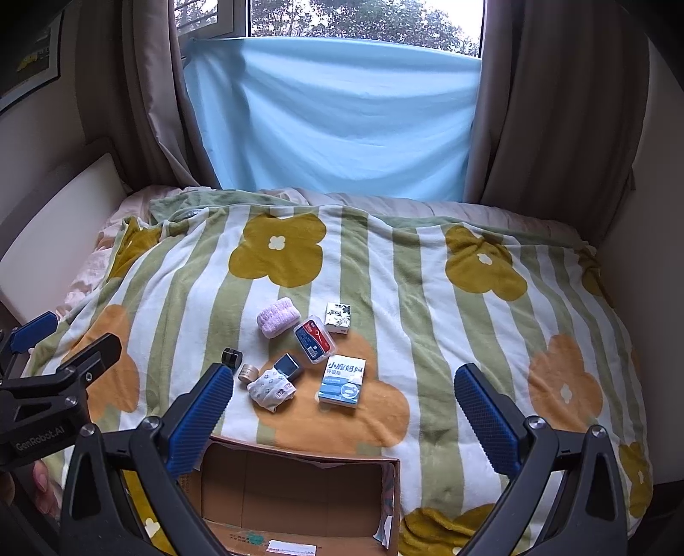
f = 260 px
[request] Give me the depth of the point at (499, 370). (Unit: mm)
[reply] 440
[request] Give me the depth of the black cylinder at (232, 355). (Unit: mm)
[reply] 465
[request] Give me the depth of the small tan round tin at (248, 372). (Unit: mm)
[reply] 448
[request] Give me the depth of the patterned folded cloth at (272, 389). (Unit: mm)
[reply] 412
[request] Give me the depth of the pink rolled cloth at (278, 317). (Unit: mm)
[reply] 489
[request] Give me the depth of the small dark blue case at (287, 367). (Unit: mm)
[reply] 456
